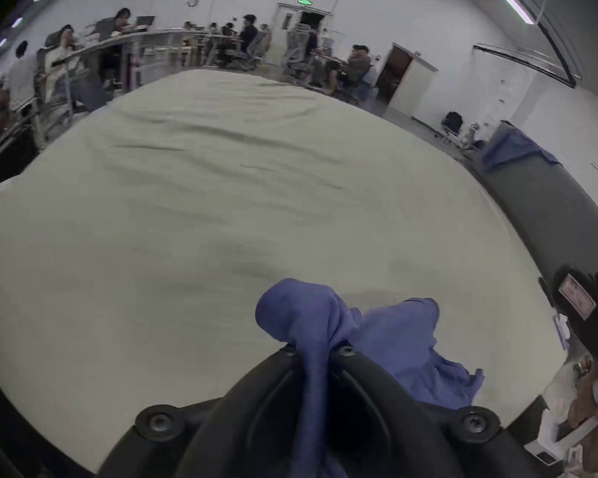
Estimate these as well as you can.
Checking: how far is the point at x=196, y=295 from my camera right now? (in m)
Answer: 0.220 m
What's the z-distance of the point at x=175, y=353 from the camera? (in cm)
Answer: 17.4 cm
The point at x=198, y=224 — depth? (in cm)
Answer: 27.6 cm
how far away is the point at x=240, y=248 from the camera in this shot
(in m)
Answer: 0.272 m
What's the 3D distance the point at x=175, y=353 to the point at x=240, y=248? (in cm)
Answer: 15.2 cm
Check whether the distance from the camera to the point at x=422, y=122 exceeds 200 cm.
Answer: Yes
